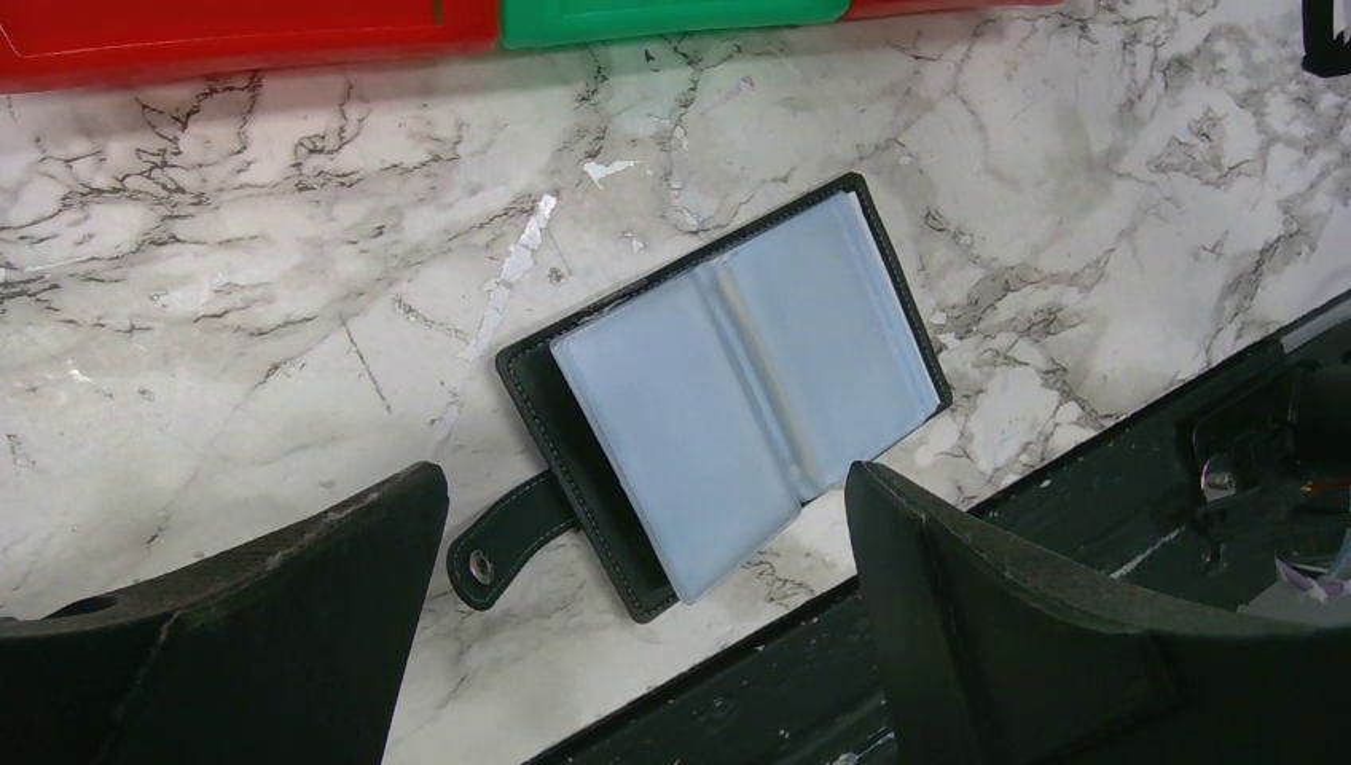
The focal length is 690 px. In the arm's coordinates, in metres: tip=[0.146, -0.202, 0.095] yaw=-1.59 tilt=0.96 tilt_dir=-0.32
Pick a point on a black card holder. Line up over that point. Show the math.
Black card holder: pixel (574, 498)
Where the gripper would land: (563, 457)
Error right in the picture ≈ 0.004 m
Error up in the picture ≈ -0.014 m
Picture right, in the arm's axes = (cos(yaw), sin(yaw)) = (cos(-1.59), sin(-1.59)) = (-0.019, -1.000)
Picture up, in the arm's axes = (-sin(yaw), cos(yaw)) = (1.000, -0.019)
Move = error right × picture right + error up × picture up = 0.004 × (-0.019, -1.000) + (-0.014) × (1.000, -0.019) = (-0.014, -0.004) m
Goal = tip + move = (0.146, -0.202) + (-0.014, -0.004) = (0.132, -0.206) m
Distance to move = √((-0.014)² + (-0.004)²) = 0.015 m
Lined up before moving (within 0.02 m)? 0.015 < 0.02, so yes
